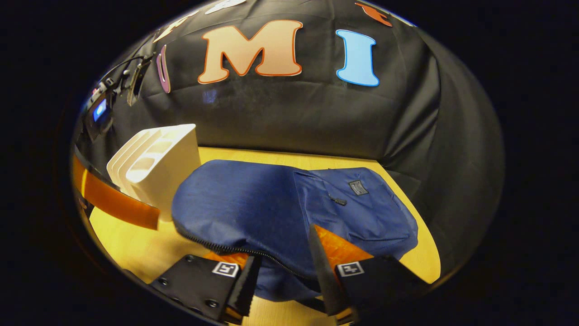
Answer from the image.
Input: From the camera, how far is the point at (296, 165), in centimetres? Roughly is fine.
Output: 51 cm
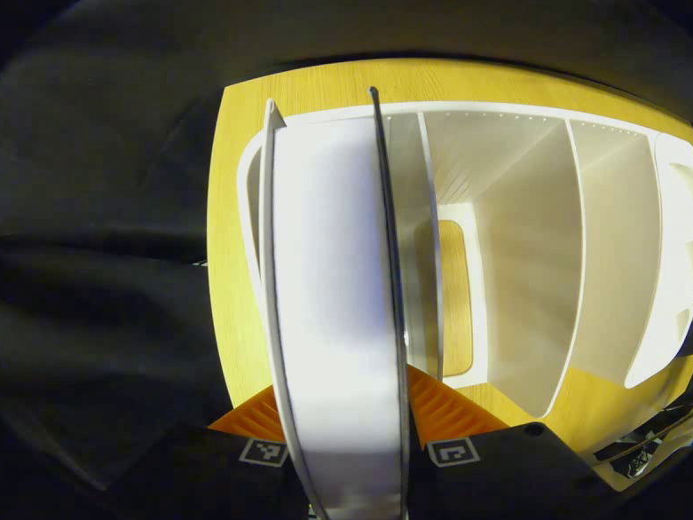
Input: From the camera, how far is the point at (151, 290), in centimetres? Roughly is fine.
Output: 45 cm
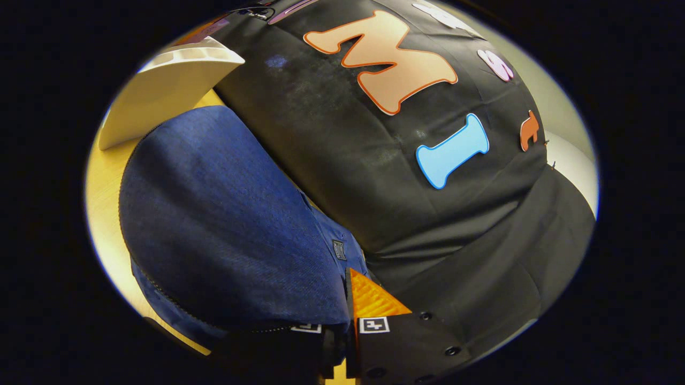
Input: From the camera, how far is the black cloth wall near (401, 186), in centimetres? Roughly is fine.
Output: 49 cm
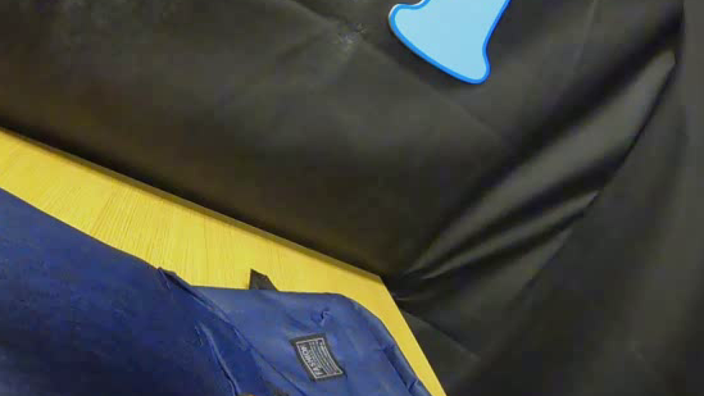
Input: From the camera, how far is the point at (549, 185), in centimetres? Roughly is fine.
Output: 69 cm
